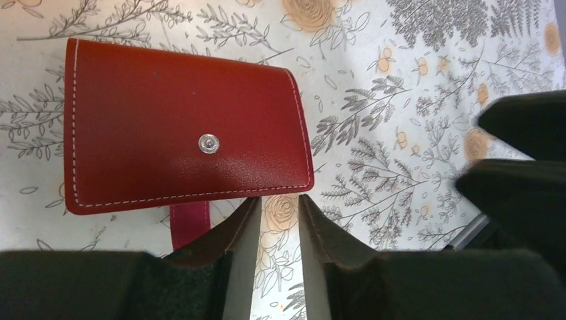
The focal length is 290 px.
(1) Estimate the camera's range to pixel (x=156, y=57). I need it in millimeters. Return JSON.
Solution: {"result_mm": 125}
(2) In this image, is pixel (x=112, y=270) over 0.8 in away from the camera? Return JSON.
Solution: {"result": true}
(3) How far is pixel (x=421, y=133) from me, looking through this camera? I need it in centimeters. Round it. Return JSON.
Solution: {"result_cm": 25}
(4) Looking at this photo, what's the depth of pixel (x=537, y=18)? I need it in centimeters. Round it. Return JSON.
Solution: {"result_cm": 34}
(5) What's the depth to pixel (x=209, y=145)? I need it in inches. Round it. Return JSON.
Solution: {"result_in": 5}
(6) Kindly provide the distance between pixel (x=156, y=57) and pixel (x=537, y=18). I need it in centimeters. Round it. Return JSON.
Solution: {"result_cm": 44}
